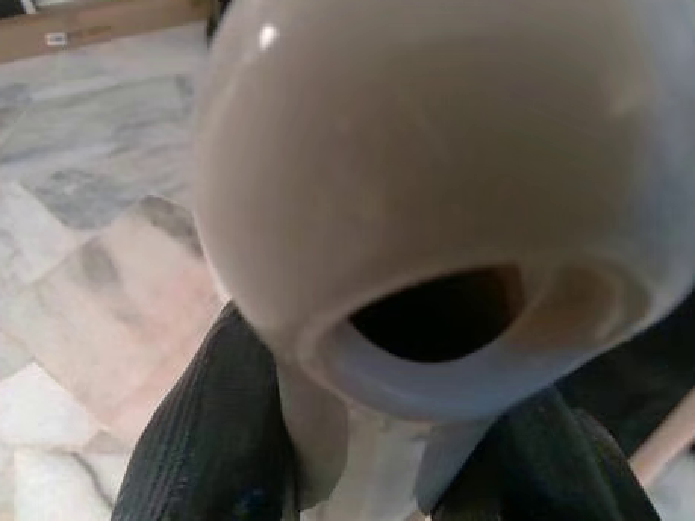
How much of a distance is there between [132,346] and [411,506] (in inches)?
39.25

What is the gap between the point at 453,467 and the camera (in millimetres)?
67

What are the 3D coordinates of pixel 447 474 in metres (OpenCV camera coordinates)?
(0.011, 0.024, 0.068)

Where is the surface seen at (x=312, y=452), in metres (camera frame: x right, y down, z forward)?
(-0.004, 0.020, 0.064)

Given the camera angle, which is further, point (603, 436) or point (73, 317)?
point (73, 317)

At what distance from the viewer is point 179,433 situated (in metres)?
0.062

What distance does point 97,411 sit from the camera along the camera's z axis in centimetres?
90.7

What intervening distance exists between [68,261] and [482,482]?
1.174m

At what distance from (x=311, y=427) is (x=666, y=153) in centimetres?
3.9

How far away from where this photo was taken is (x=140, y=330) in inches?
40.06

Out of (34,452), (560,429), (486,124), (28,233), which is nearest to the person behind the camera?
(486,124)

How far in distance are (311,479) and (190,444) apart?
1.6 centimetres

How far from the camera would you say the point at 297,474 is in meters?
0.069

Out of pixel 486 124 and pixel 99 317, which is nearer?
pixel 486 124

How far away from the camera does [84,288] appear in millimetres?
1070

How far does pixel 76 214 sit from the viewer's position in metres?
1.201

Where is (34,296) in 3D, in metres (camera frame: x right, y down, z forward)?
(-0.554, 0.063, 1.049)

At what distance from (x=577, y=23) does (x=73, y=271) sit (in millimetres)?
1168

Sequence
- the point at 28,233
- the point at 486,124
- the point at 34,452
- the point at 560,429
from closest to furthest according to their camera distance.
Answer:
the point at 486,124
the point at 560,429
the point at 34,452
the point at 28,233

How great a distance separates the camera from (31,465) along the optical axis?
2.766 feet

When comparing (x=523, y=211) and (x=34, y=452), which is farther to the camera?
(x=34, y=452)

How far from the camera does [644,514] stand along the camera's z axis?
0.209 feet

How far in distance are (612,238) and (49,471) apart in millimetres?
954
